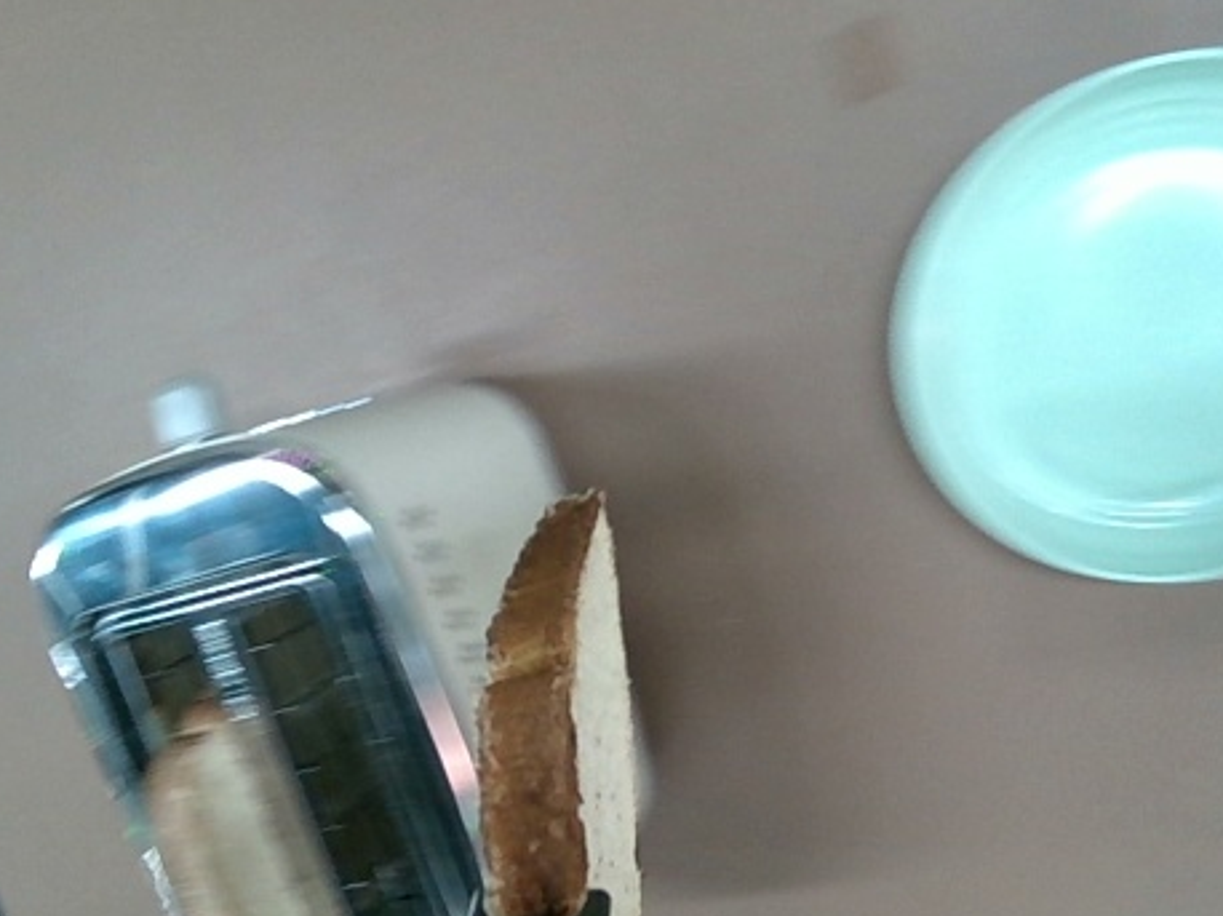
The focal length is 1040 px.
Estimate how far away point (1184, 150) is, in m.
0.388
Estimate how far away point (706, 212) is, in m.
0.453
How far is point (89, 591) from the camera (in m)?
0.375
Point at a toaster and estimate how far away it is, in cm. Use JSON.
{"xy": [297, 572], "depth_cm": 34.5}
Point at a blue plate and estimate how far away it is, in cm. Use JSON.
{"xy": [1170, 353], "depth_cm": 41.0}
